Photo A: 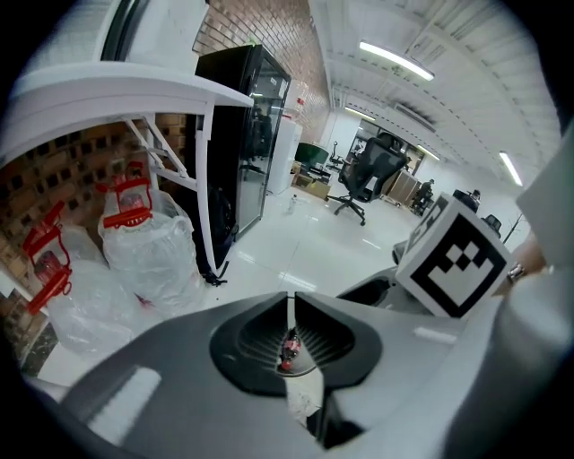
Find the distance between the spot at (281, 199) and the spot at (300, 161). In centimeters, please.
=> 135 centimetres.
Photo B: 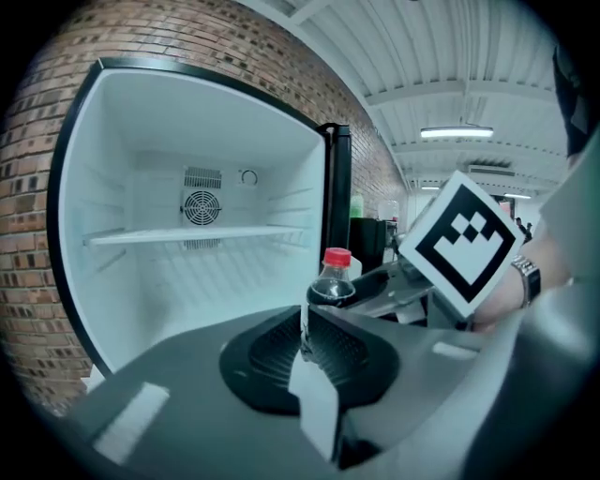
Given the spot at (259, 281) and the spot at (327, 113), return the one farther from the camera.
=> The spot at (327, 113).
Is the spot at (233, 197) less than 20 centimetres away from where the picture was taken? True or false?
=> False.
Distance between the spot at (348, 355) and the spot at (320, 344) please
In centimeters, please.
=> 3 centimetres.
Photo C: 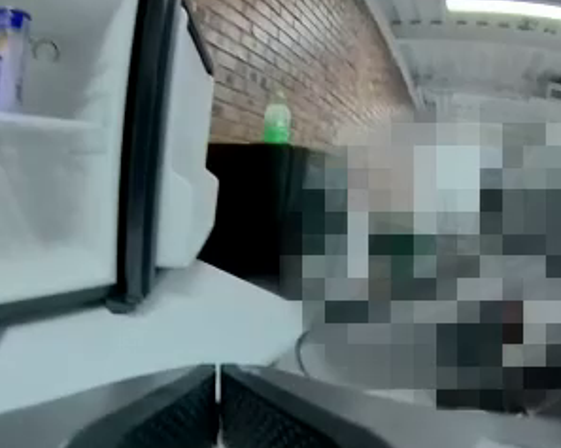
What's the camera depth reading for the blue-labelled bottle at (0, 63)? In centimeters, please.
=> 21 centimetres.
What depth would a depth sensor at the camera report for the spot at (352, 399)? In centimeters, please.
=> 8 centimetres.
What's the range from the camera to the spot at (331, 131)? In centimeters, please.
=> 185 centimetres.
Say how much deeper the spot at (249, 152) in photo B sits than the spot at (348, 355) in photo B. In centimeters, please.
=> 23 centimetres.
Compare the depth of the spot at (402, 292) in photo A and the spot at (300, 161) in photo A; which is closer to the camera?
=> The spot at (402, 292) in photo A.
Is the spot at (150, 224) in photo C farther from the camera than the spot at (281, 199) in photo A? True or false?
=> False.
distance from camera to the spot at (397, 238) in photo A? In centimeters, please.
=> 174 centimetres.
